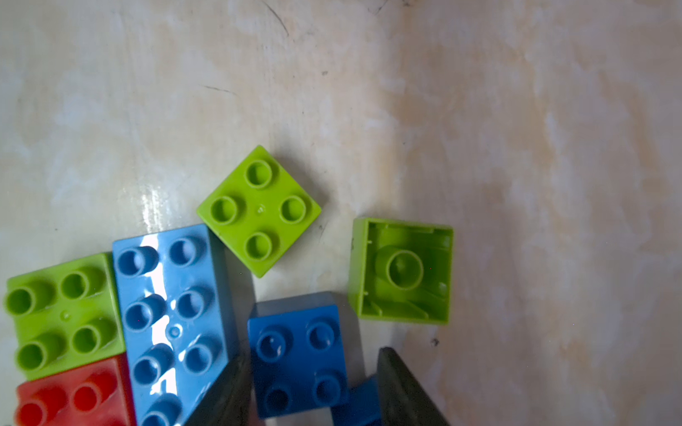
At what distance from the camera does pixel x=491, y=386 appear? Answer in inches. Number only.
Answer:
5.0
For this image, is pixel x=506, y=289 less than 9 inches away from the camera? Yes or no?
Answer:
yes
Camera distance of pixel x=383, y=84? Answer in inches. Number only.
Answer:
4.9
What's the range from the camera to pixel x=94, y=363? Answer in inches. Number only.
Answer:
3.4
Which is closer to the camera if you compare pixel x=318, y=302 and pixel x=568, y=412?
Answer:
pixel x=318, y=302
